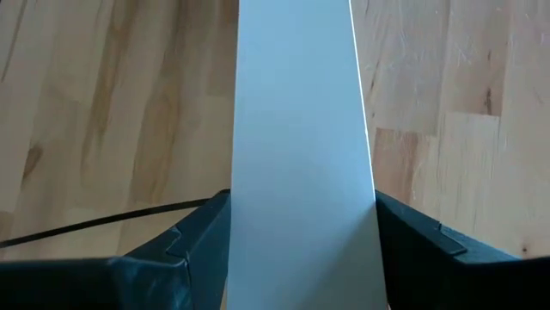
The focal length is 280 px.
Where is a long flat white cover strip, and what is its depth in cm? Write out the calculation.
Position in the image: (296, 147)
Opposite edges: (233, 155), (369, 155)
Apparent size = 369 - 233 = 136 px
Physical size ≈ 4.7 cm
Distance = focal length * physical size / apparent size = 280 * 4.7 / 136 = 9.7 cm
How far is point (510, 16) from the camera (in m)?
0.204
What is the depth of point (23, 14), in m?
0.227
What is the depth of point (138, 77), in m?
0.217
